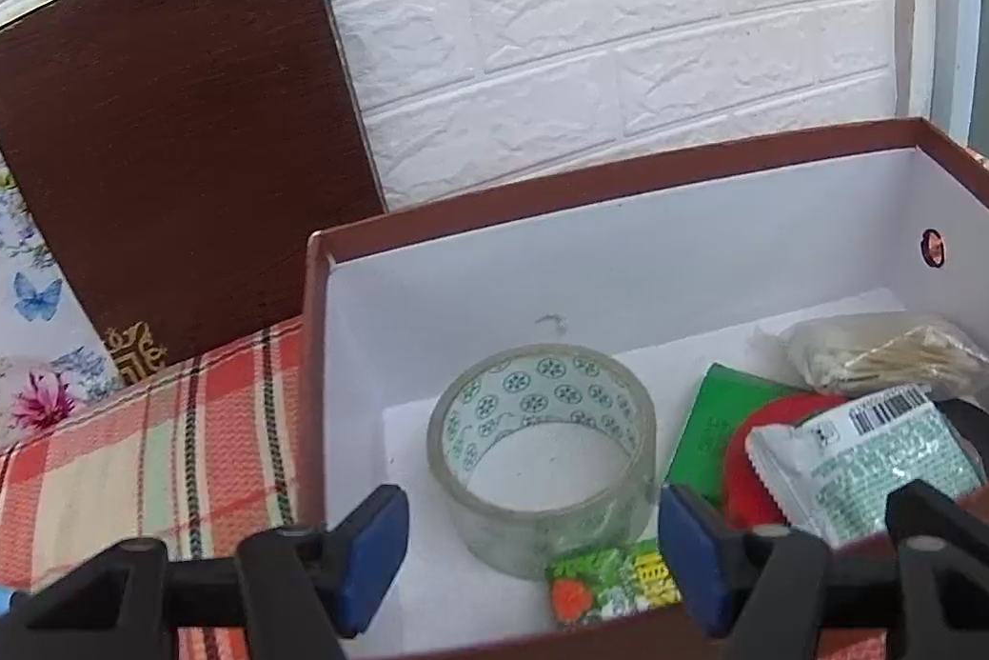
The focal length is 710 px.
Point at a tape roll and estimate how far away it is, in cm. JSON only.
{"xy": [536, 385], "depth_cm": 31.6}
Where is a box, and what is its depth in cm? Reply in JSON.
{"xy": [662, 261], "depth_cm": 33.0}
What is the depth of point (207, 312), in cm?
43.1
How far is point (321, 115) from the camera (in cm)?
39.9
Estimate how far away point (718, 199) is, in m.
0.314
